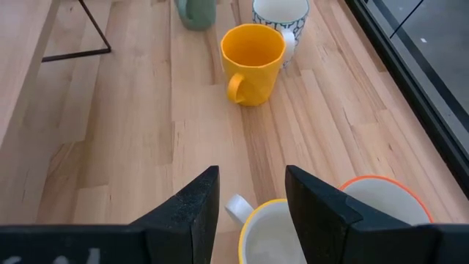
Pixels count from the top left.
What's the distance between the gripper's fingertips and the yellow-rimmed white mug at (269, 245)? Measure in centimetres. A rough figure will do. Answer in JSON.
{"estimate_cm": 18}

what's the forward distance to the patterned white mug at (281, 14) from the fingertips along the approach axis
Measure in centimetres. A rough figure will do. Answer in JSON.
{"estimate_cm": 30}

teleop check: sideways distance from claw to the patterned white mug at (281, 14)? Measure in centimetres. A rough figure will do. Answer in JSON. Count right as positive.
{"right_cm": 6}

